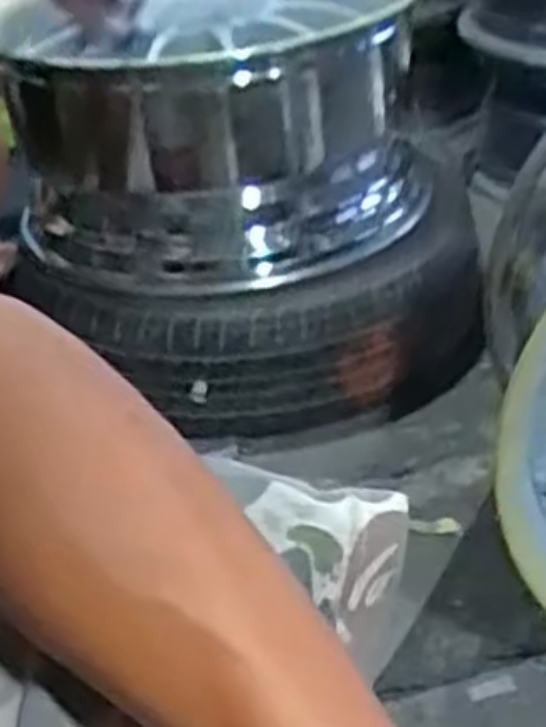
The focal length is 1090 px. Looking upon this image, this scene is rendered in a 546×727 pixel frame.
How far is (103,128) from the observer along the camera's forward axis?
3.665 ft

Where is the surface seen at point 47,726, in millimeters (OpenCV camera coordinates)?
(-71, 115, 336)

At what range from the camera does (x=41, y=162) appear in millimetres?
1256

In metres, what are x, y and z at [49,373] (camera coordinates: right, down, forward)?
(-0.067, 0.003, 0.331)

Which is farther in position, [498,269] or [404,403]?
[404,403]

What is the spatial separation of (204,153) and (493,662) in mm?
595

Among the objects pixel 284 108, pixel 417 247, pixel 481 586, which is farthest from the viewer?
pixel 417 247

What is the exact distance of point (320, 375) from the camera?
1203mm

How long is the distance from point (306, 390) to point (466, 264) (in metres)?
0.224

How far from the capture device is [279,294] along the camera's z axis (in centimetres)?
116.1

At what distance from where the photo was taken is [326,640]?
0.303m

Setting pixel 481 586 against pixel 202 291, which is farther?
pixel 202 291

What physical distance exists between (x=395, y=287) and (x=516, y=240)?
21.3 centimetres

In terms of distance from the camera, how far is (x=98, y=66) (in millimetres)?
1064

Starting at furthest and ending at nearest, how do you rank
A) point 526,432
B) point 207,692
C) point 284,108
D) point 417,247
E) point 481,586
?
point 417,247
point 284,108
point 481,586
point 526,432
point 207,692

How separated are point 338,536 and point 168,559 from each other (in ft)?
0.292

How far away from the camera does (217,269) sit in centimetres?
118.3

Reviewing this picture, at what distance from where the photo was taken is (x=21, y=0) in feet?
3.834

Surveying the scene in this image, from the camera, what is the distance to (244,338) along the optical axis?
46.31 inches

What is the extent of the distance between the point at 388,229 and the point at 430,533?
14.59 inches

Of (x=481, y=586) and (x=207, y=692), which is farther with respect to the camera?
(x=481, y=586)

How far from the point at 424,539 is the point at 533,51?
975 mm

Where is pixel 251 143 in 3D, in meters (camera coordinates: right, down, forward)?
(-0.023, -0.231, 1.180)
